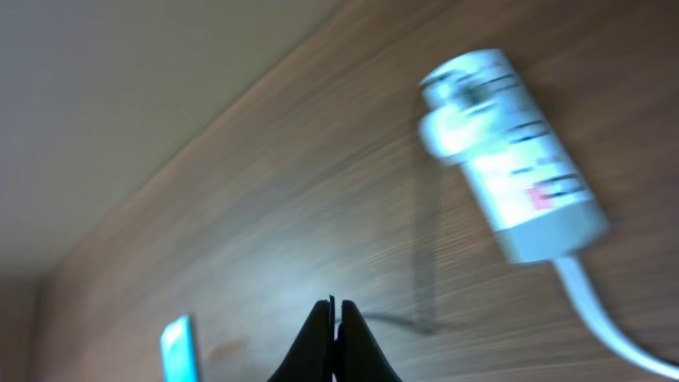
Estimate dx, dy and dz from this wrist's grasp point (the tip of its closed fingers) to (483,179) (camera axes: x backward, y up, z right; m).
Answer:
(-0.204, 0.044, 0.128)

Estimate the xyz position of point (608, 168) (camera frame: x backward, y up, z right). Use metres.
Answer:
(-0.270, 0.017, 0.216)

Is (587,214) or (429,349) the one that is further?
(429,349)

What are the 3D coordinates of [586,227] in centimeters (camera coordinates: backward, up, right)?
(-25.6, -2.8, 18.8)

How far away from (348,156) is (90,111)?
1.376 feet

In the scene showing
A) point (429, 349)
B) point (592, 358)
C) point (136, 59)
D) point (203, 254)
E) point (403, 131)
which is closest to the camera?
point (592, 358)

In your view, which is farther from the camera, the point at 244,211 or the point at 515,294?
the point at 244,211

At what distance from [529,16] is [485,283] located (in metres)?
0.261

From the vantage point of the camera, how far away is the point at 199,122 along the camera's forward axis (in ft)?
2.017

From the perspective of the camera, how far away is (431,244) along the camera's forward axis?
0.337 metres

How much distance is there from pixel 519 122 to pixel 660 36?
0.120m

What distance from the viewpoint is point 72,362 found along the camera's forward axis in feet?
2.321

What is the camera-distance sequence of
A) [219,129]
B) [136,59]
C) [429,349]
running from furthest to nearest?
1. [219,129]
2. [136,59]
3. [429,349]

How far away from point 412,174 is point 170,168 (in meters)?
0.497

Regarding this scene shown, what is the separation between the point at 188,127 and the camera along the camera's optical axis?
0.617 metres

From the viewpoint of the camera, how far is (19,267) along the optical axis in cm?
86.1

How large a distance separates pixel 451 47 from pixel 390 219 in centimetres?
19.9

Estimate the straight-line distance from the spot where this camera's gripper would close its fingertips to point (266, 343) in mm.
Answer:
374

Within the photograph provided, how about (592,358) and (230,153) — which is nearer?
(592,358)

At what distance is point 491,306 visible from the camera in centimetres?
29.4

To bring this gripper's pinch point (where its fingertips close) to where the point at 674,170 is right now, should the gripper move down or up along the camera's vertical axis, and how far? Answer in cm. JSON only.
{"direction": "up", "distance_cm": 4.9}

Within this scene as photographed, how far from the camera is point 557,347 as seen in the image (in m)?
0.262

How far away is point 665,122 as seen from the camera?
0.841 ft

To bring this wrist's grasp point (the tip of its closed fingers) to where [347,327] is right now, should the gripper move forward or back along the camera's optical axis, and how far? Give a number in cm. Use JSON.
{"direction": "back", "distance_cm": 1.9}

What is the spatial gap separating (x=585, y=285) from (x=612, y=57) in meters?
0.191

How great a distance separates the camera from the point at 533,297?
0.278 m

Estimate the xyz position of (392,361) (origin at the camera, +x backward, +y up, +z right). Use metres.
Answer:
(-0.332, -0.166, 0.054)
